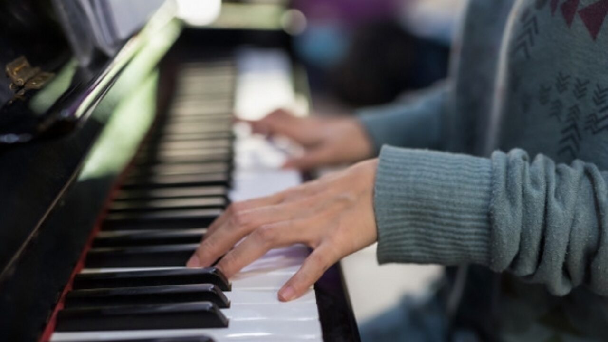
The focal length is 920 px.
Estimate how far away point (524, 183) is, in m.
0.528
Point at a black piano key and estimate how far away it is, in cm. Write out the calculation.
Pixel: (141, 318)
Endpoints: (58, 320), (223, 315)
Span in pixels = sqrt((223 - 58)**2 + (320 - 315)**2) = 165 px
Actual span ~ 9.1 cm
Distance = focal length * actual span / span in pixels = 920 * 9.1 / 165 = 50.7 cm
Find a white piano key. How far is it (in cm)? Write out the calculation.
Pixel: (216, 333)
Endpoints: (52, 337), (320, 330)
Span in pixels = sqrt((320 - 52)**2 + (337 - 330)**2) = 268 px
Actual span ~ 14.7 cm
Distance = focal length * actual span / span in pixels = 920 * 14.7 / 268 = 50.5 cm
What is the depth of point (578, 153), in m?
0.571
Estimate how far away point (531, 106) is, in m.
0.604
